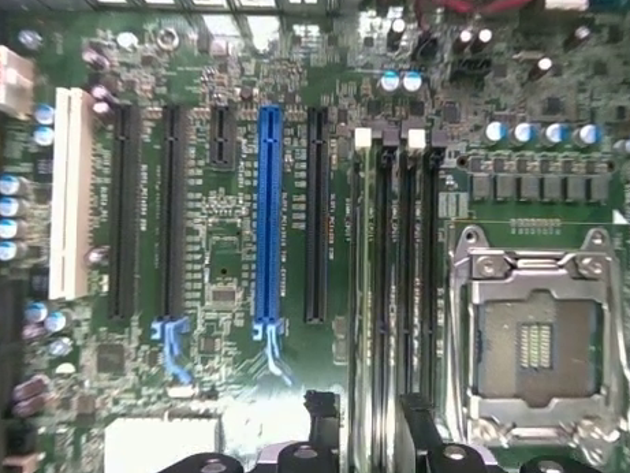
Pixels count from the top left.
### the CPU socket at <540, 375>, width
(a) 13 centimetres (b) 21 centimetres (c) 35 centimetres (d) 8 centimetres
d

### What's the length of the vector from the CPU socket at <540, 375> to the motherboard at <470, 213>?
(a) 2 centimetres (b) 3 centimetres (c) 8 centimetres (d) 5 centimetres
c

### How far away does the motherboard at <470, 213> sit from the point where this was shot?
(a) 12 centimetres (b) 24 centimetres (c) 6 centimetres
b

### If I'm looking through this camera, how far away is the CPU socket at <540, 375>?
(a) 23 centimetres (b) 12 centimetres (c) 44 centimetres (d) 6 centimetres
a

